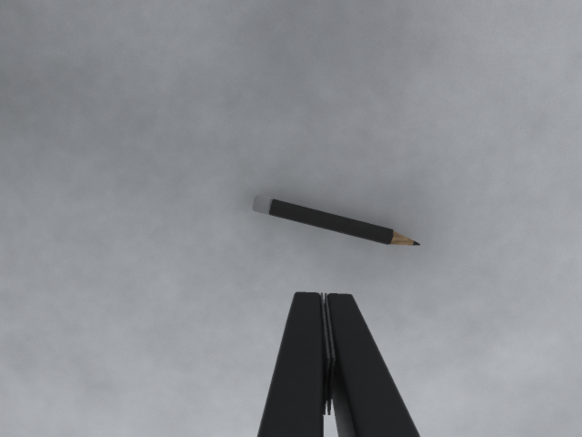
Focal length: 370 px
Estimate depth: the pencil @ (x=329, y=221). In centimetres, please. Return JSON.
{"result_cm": 18.6}

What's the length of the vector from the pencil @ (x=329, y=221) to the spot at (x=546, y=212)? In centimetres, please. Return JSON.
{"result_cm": 11.0}

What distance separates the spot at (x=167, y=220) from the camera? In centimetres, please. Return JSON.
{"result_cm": 19.9}

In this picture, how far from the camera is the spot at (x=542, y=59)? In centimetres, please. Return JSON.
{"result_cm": 16.4}

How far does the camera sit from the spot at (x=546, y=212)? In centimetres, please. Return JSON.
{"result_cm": 18.7}

